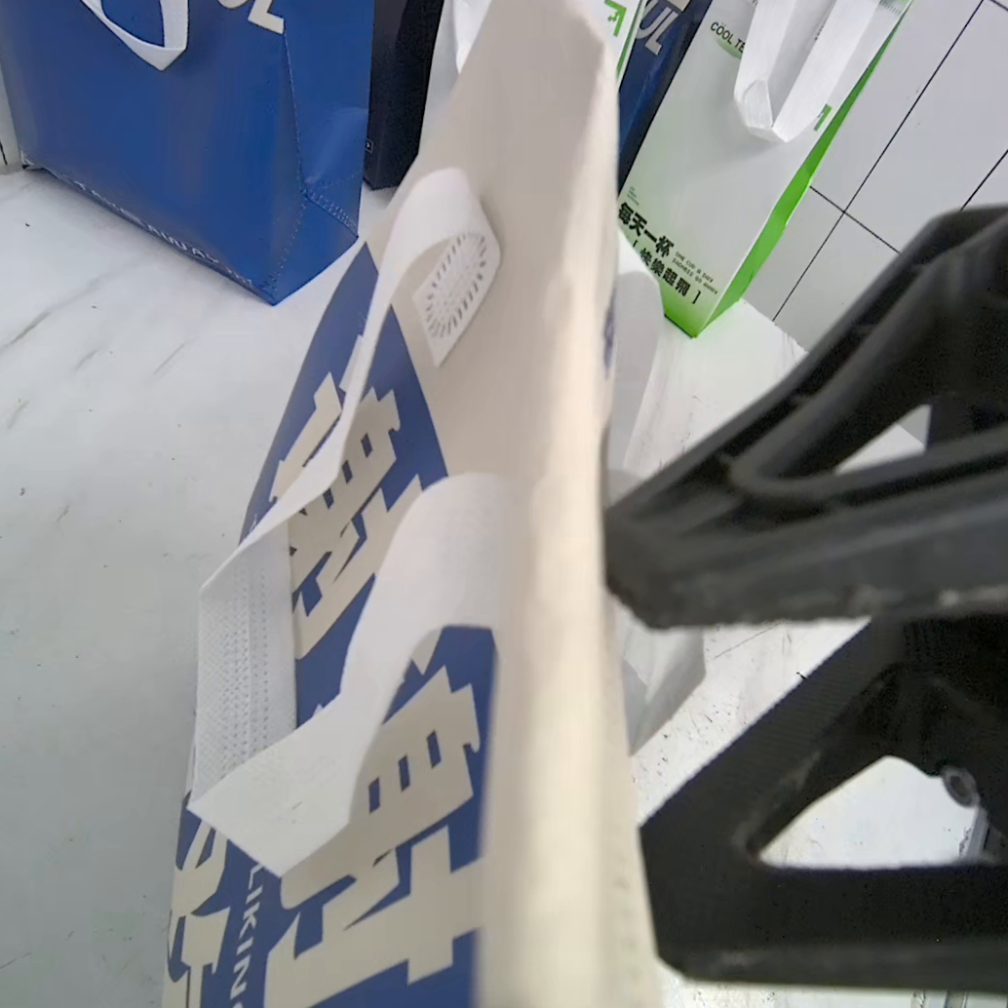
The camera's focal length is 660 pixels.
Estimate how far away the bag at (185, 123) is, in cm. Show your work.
True size ≈ 21.0 cm
Opposite edges: (16, 123), (365, 123)
Size in pixels = 365 - 16 = 349 px
Distance from the camera = focal length · true size / size in pixels = 660 · 21.0 / 349 = 39.7 cm
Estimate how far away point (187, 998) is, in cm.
16.1
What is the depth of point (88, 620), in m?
0.28
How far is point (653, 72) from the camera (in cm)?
50.0
